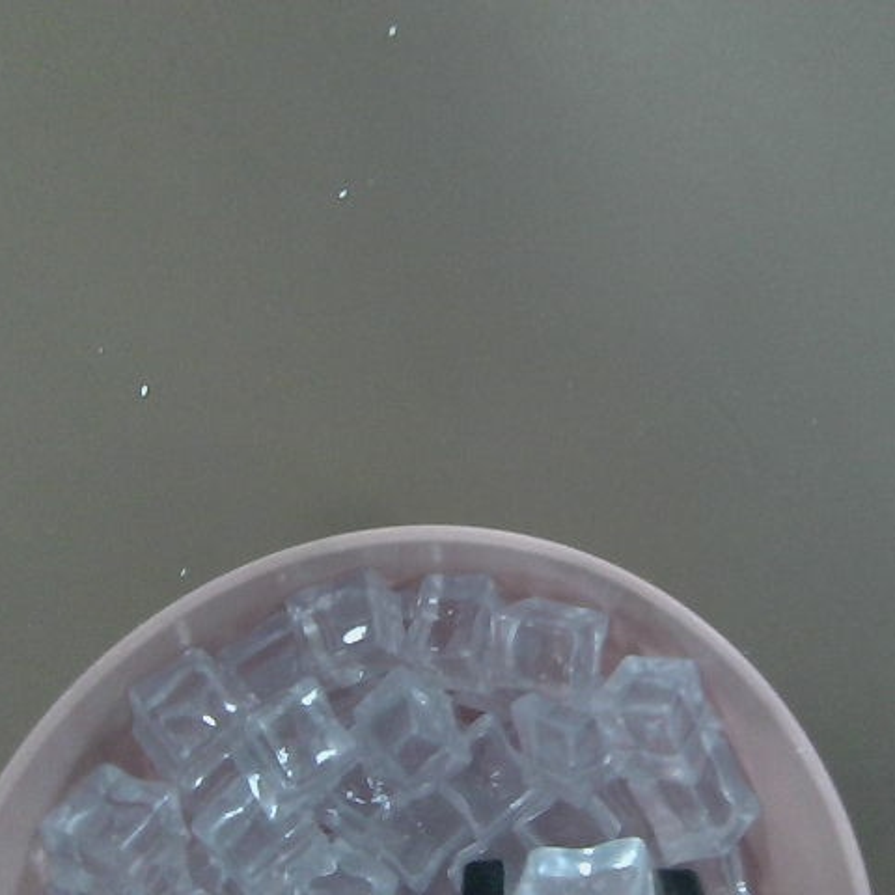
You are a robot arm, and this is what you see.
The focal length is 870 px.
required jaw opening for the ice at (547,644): 3 centimetres
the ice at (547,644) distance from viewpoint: 22 centimetres
